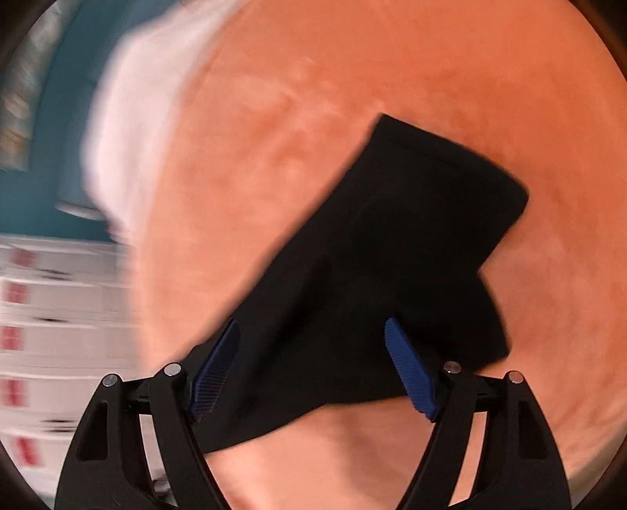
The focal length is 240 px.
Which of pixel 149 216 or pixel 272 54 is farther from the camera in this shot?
pixel 149 216

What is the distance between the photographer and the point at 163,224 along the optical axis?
52.3 cm

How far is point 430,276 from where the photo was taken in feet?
0.390

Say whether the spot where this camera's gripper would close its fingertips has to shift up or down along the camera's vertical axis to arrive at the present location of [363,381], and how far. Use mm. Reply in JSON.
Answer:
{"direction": "down", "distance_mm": 50}

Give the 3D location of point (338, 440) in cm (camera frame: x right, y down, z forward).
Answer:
(2.2, 15.4, 15.4)

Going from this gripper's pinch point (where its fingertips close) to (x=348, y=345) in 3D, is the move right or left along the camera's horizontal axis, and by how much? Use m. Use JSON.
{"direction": "right", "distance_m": 0.024}

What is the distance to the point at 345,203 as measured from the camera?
0.522 feet

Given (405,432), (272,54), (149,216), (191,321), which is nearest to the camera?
(405,432)

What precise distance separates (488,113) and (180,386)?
0.203 meters

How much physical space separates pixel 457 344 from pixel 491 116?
0.134m

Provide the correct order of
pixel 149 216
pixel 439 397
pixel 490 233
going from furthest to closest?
pixel 149 216
pixel 490 233
pixel 439 397

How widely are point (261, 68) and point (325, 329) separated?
353 mm

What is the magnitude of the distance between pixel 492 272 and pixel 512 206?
3.6 centimetres

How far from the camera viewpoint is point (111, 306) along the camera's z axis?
4.444ft

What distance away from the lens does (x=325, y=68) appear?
0.603 ft

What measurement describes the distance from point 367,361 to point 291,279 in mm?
85

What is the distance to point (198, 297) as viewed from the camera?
33.1 centimetres

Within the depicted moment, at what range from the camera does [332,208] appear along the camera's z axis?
0.167 m

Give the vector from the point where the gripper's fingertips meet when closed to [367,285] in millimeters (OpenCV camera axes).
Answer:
(33, -17, 15)

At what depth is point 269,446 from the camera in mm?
212

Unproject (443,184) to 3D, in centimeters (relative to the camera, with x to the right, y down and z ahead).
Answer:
(7.2, -3.8, 11.4)

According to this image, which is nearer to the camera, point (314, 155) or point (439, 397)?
point (439, 397)

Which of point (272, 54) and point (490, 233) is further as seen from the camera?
point (272, 54)

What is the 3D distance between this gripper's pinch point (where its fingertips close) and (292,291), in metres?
0.055

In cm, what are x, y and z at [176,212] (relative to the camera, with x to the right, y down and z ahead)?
(-28.1, -8.7, 43.7)

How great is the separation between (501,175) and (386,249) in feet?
0.266

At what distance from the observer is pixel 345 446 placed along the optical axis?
0.149m
